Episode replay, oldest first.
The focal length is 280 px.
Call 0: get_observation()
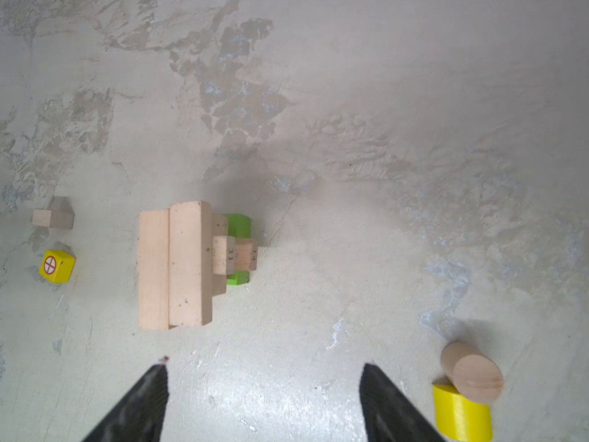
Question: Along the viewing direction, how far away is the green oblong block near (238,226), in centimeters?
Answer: about 25.1 centimeters

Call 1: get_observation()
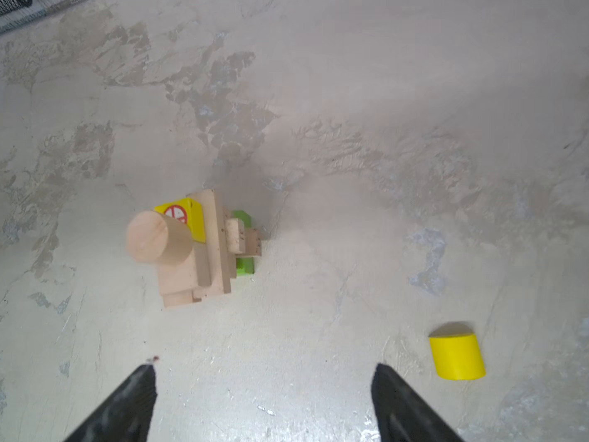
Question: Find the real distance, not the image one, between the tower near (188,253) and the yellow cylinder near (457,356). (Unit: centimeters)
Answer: about 22.3 centimeters

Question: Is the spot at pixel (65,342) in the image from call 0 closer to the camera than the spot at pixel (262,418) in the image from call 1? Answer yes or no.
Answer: no

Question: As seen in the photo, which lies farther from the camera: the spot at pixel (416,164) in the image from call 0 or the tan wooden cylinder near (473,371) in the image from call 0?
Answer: the spot at pixel (416,164) in the image from call 0

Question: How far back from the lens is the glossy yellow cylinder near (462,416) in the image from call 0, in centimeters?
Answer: about 21.2 centimeters

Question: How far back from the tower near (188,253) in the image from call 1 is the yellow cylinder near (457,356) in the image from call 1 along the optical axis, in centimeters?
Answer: about 6.0 centimeters

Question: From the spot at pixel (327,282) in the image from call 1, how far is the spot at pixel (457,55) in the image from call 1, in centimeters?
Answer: about 25.2 centimeters

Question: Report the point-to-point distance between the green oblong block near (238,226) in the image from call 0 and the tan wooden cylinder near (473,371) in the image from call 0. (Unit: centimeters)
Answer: about 19.8 centimeters

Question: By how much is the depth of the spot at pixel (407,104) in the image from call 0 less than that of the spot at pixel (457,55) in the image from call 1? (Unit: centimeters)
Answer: 4.7 centimeters

